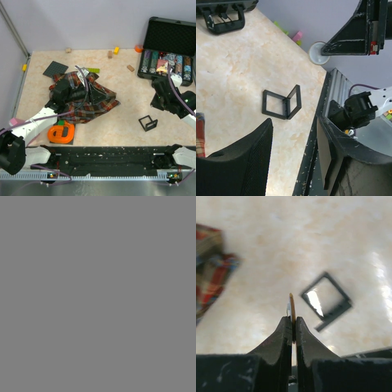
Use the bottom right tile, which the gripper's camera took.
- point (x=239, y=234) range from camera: 37 centimeters
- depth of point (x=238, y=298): 39 centimeters
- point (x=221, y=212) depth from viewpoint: 37 centimeters
